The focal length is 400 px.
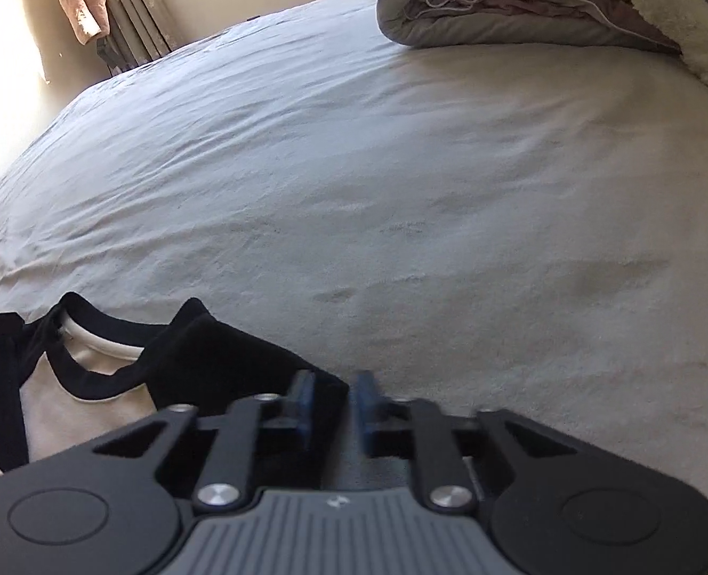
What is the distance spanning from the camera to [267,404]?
0.09m

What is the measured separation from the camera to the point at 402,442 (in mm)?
88

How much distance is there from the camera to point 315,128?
0.32m

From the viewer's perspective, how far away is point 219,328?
177 millimetres

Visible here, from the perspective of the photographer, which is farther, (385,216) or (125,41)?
(125,41)

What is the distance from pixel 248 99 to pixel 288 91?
0.201 feet

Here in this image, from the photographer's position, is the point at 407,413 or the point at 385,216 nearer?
the point at 407,413

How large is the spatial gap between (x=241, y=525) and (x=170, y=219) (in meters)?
0.29

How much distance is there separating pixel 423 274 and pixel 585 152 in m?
0.14

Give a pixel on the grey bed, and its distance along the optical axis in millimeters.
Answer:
[385, 171], 247 millimeters

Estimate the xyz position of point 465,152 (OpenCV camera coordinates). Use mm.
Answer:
(72, -86, 237)

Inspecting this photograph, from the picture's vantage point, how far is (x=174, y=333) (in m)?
0.19

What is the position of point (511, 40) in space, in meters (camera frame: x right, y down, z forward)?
(0.181, -0.277, 0.359)

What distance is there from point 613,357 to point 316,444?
0.395ft

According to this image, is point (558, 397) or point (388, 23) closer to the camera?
point (558, 397)

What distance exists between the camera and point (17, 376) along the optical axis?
21.3 centimetres

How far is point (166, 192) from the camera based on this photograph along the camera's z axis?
33.0 cm

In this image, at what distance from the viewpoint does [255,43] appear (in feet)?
2.23
